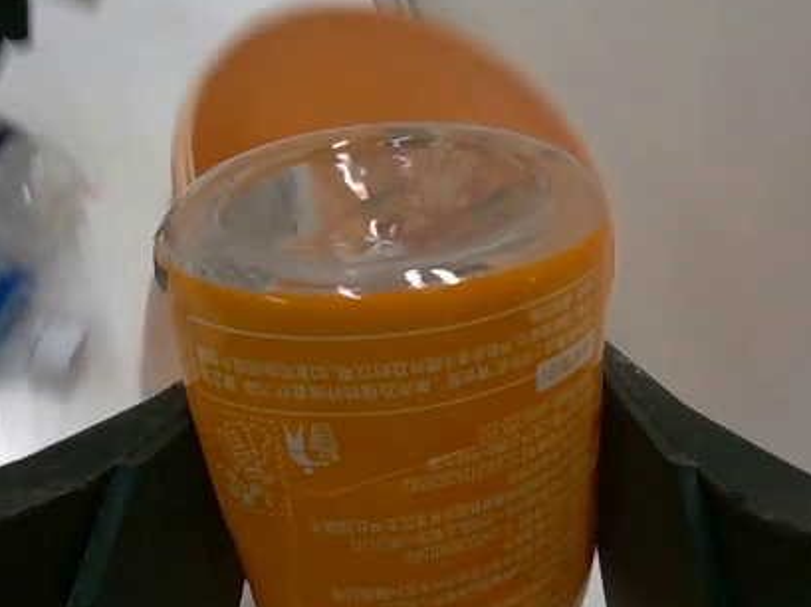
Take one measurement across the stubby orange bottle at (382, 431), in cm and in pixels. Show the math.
Real size: about 5.4 cm
Endpoints: (199, 431), (597, 431)
Apparent size = 597 - 199 = 398 px
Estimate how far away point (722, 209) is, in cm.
55.1
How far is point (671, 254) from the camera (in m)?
0.59
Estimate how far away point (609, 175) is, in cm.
63.7
